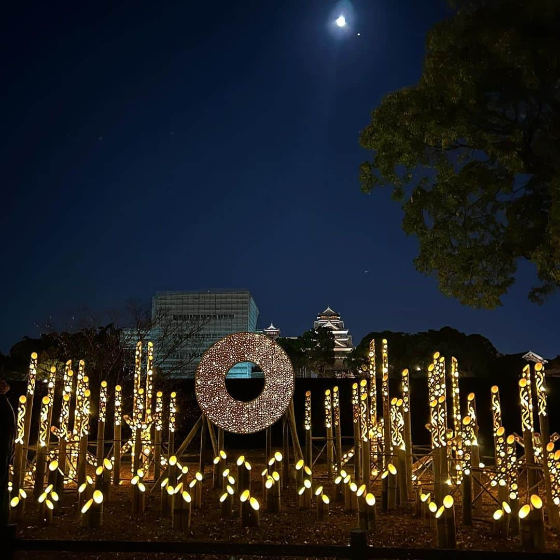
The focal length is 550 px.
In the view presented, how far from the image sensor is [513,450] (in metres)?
3.82

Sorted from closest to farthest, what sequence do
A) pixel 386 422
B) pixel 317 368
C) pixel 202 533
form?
pixel 202 533
pixel 386 422
pixel 317 368

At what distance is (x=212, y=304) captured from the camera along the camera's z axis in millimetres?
32531

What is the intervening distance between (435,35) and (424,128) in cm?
102

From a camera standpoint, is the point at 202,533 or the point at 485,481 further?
the point at 485,481

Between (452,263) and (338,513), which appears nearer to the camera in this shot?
(338,513)

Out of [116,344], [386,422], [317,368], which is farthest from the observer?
[317,368]

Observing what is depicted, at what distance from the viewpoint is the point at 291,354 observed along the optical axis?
24.2 metres

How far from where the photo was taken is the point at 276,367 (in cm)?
531

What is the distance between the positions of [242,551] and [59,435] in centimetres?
327

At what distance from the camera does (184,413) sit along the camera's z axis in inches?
370

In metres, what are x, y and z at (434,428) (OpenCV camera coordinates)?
(1.17, 1.12, 4.13)

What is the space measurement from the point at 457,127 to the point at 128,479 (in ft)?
17.4

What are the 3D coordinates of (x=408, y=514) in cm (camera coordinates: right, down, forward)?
(97, 176, 412)

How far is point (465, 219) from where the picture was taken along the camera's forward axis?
284 inches

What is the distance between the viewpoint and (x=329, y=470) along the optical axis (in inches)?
213

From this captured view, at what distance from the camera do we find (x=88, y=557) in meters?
3.25

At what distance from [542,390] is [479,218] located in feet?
12.6

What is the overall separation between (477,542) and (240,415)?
96.4 inches

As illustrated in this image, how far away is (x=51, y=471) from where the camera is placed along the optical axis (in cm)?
440

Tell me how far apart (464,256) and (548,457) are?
406cm

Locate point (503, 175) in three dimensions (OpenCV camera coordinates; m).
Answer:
(2.74, -1.29, 6.72)

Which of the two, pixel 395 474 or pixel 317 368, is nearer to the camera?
pixel 395 474
